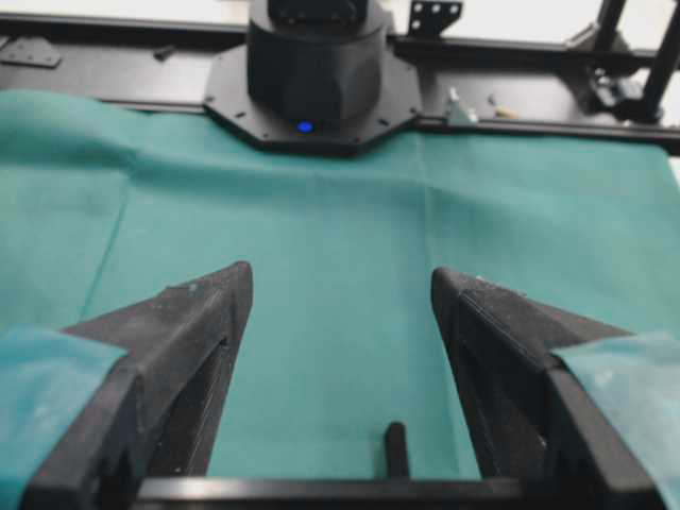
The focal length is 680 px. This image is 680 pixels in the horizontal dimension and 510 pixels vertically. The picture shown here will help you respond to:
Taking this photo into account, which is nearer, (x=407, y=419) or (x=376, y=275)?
(x=407, y=419)

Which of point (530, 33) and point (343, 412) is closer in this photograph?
point (343, 412)

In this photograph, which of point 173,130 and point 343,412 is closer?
point 343,412

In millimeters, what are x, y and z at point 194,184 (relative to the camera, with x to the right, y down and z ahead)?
(-104, -51, 524)

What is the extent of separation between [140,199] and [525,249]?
0.288 metres

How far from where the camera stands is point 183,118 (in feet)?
1.933

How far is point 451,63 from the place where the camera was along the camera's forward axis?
71.6cm

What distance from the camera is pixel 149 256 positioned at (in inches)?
18.37

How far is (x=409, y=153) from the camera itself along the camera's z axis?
571 mm

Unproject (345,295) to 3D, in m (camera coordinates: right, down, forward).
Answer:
(0.011, 0.030, 0.448)

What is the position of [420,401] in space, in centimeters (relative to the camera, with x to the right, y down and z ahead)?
(5.2, 8.7, 38.9)

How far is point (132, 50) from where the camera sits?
2.285 ft

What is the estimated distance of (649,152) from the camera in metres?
0.595

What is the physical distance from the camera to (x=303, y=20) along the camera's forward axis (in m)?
0.549

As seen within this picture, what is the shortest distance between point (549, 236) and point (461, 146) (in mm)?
126

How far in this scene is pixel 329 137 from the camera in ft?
1.829

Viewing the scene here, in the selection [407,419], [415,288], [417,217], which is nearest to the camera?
[407,419]

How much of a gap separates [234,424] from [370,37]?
331mm

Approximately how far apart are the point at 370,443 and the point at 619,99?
48.7cm

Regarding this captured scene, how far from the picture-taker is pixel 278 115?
57.5 centimetres

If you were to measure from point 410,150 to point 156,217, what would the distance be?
21.9 cm

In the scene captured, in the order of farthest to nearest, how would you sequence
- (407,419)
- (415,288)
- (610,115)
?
(610,115) → (415,288) → (407,419)

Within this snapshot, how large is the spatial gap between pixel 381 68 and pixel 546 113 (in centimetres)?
17.5
